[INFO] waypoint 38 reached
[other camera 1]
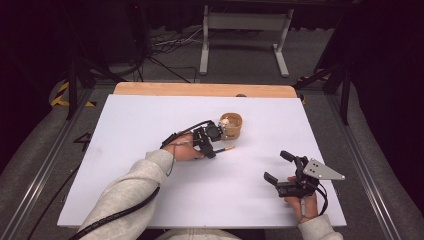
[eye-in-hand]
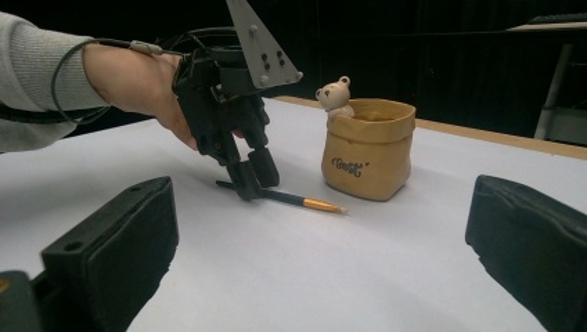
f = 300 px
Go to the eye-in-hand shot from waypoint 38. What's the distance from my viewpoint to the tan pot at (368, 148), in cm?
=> 25 cm
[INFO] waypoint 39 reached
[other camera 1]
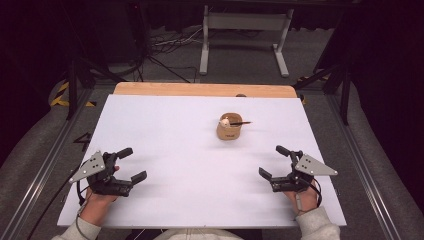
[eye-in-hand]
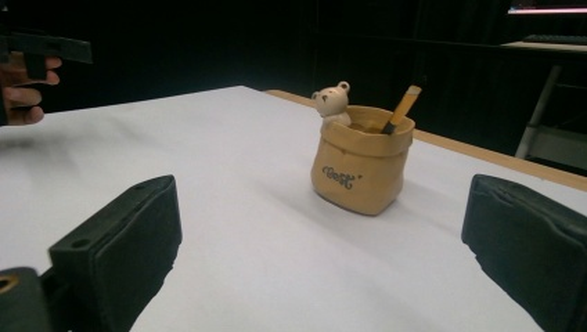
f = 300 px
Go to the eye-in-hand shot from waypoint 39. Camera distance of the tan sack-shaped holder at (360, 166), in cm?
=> 24 cm
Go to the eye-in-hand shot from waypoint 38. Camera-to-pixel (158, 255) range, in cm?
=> 8 cm
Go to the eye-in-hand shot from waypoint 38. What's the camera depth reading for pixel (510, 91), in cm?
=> 172 cm
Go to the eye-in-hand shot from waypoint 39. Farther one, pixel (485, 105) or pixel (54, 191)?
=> pixel (485, 105)
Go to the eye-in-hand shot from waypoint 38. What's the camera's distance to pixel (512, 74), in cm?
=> 168 cm
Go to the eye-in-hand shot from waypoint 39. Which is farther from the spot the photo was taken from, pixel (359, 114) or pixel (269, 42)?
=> pixel (269, 42)
